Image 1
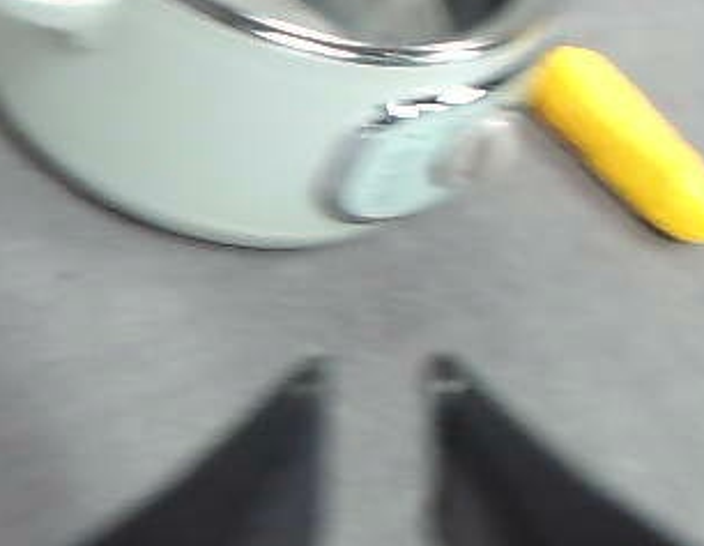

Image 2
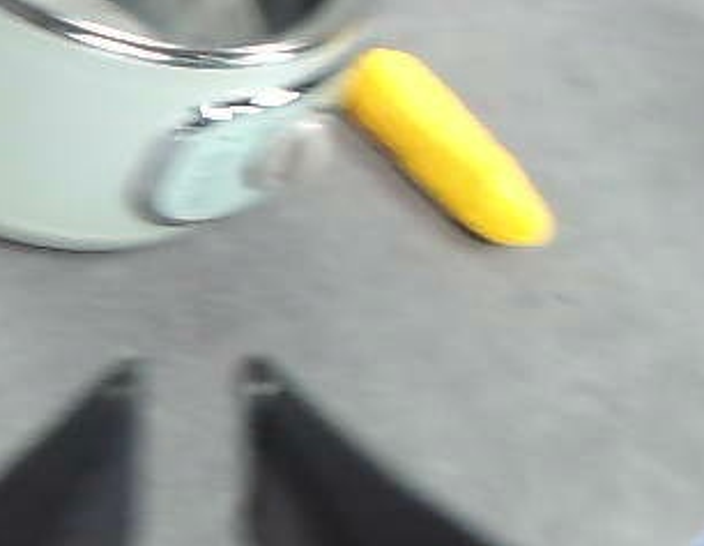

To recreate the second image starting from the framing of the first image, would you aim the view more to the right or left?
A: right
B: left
A
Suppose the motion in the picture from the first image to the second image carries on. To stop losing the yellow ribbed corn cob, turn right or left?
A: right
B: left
B
